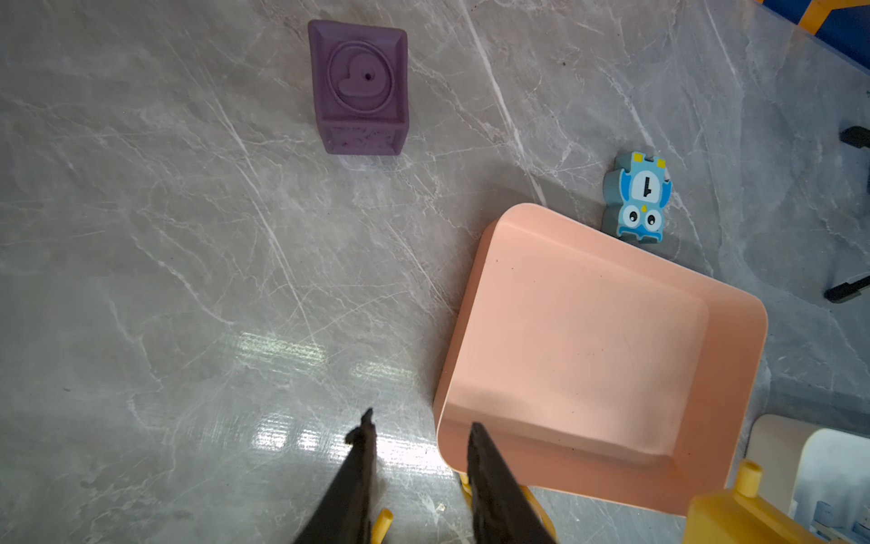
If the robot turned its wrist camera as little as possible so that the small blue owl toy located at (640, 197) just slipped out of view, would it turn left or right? left
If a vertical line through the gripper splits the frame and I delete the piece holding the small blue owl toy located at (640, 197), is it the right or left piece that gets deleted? right
